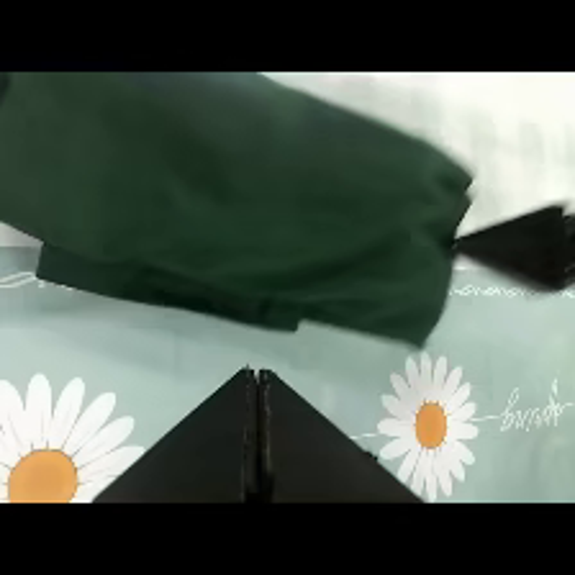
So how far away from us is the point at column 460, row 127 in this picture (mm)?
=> about 549 mm
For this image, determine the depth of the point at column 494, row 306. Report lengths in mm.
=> about 557 mm
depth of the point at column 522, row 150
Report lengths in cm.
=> about 60 cm
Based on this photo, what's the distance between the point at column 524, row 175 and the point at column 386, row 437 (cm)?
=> about 30 cm
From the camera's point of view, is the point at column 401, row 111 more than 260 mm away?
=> yes
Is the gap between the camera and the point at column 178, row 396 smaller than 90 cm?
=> yes
